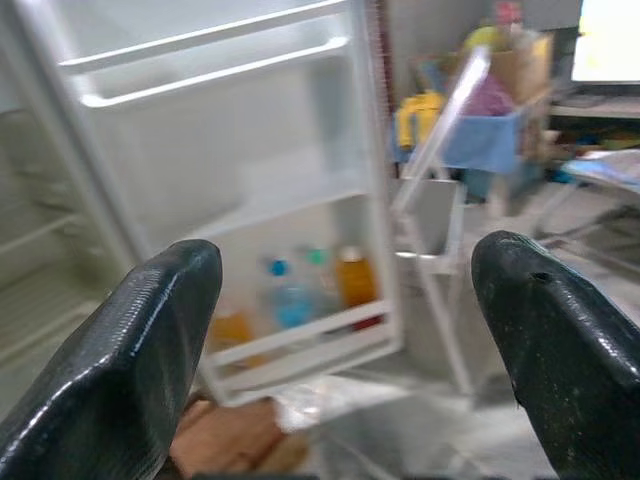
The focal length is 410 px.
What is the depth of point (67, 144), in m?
0.523
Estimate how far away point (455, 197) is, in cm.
97.7
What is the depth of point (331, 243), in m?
0.679
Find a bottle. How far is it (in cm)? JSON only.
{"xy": [292, 307], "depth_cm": 68.3}
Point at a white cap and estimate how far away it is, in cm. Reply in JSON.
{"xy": [350, 252], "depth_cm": 68.7}
